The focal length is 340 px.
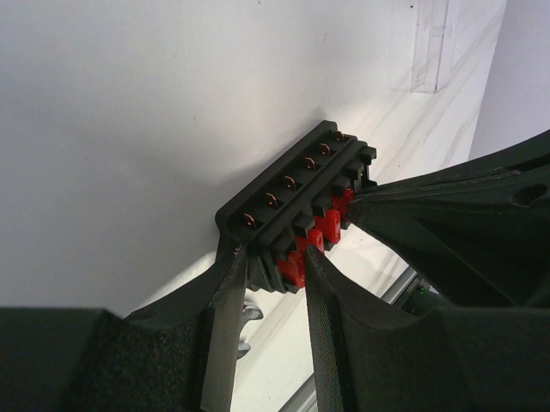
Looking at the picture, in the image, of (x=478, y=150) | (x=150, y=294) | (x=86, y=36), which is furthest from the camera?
(x=478, y=150)

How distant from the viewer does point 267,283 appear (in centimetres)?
16.1

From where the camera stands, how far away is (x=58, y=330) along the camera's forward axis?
3.3 centimetres

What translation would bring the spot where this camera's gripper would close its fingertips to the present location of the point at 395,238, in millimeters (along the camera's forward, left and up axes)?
(12, -64, 3)

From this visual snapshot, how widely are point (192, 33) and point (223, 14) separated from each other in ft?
0.055

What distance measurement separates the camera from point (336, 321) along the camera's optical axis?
0.215ft

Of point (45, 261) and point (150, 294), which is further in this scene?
point (150, 294)

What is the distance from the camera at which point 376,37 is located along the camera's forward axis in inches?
8.75

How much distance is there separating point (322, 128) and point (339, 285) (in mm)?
117

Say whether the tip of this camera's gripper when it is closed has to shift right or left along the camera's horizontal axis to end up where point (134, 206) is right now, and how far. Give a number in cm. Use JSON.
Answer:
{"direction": "left", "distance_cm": 4.4}

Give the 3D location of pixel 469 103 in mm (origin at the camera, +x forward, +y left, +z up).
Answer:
(492, -288, 154)

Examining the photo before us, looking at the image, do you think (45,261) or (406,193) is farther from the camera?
(406,193)

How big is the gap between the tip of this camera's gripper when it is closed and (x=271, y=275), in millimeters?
15

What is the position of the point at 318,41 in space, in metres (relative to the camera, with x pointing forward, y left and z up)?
(0.175, -0.023, 0.087)

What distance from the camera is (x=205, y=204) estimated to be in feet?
0.476

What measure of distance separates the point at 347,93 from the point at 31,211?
18.0 centimetres

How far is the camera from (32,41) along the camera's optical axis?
8.4 cm

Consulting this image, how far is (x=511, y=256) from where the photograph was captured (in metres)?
0.128

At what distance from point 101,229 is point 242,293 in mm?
54

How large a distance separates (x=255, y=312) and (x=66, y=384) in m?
0.163

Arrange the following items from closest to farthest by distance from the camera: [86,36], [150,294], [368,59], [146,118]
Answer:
1. [86,36]
2. [146,118]
3. [150,294]
4. [368,59]

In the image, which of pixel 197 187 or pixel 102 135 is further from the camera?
pixel 197 187

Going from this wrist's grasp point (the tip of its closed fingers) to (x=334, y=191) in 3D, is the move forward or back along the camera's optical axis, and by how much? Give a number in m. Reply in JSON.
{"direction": "forward", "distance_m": 0.023}

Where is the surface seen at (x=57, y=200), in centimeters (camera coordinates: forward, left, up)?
(9.9, 6.5, 0.2)

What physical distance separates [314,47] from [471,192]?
10.7 cm

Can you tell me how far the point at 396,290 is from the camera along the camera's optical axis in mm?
442

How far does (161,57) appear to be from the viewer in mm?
112
